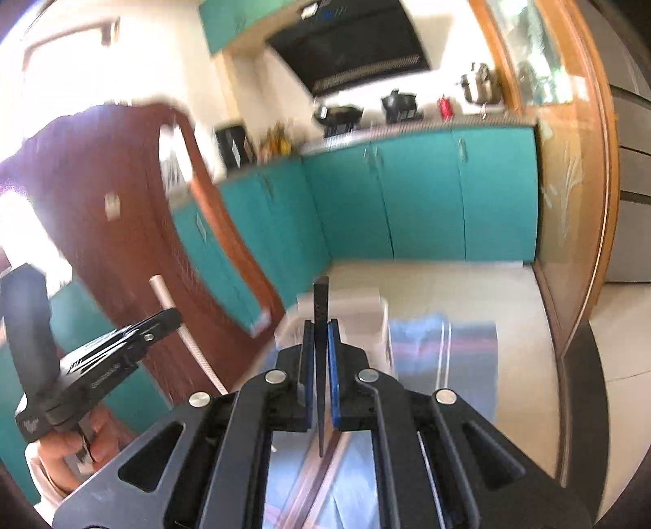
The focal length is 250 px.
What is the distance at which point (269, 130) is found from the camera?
169.7 centimetres

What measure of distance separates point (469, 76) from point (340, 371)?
161.7 cm

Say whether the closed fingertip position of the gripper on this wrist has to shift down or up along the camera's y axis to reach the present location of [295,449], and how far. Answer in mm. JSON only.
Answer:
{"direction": "down", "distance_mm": 249}

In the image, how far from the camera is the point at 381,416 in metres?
0.06

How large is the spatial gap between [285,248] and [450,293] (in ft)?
2.80

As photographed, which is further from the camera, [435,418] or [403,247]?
[403,247]

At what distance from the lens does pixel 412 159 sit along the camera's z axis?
1.08 meters

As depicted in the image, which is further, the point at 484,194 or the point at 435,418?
the point at 484,194

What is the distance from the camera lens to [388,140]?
3.547 ft

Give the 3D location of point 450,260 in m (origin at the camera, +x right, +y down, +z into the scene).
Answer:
(0.719, -0.023, 1.275)

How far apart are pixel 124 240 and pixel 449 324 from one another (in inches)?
21.46

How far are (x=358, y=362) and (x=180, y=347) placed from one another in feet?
1.02

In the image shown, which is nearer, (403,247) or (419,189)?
(419,189)

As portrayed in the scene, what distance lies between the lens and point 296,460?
0.29m

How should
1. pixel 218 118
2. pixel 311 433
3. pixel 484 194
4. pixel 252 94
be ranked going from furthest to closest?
1. pixel 252 94
2. pixel 218 118
3. pixel 484 194
4. pixel 311 433

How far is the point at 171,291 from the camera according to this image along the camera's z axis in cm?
31.3

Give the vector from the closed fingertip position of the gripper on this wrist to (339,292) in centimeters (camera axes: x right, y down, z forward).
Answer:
(9.8, 12.0, 126.4)

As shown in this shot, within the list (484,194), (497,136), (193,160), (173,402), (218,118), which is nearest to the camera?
(173,402)

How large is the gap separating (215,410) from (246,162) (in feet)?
4.47

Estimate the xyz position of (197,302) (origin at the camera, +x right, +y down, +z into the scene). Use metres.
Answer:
(-0.191, 0.057, 0.346)

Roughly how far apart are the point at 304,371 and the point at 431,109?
1681 millimetres

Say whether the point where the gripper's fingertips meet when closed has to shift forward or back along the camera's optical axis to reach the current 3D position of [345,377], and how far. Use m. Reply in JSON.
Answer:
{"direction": "back", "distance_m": 0.042}

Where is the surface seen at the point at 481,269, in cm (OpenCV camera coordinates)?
(87.5, 2.9, 117.6)

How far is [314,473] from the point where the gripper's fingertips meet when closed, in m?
0.29

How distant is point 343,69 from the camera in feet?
4.07

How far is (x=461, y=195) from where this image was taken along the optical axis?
1062 mm

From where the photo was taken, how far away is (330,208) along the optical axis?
1432 mm
